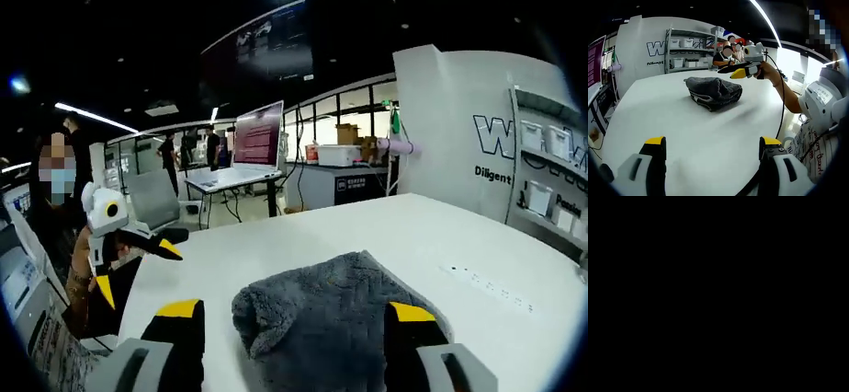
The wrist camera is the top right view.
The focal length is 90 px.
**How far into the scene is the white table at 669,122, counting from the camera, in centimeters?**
About 21.1 cm

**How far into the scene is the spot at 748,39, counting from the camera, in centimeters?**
About 441.8 cm

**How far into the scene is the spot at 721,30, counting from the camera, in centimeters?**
About 234.8 cm

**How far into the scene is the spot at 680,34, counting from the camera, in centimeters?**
About 198.9 cm

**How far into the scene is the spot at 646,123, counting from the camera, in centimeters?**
About 18.7 cm

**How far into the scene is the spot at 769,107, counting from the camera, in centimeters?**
About 33.5 cm

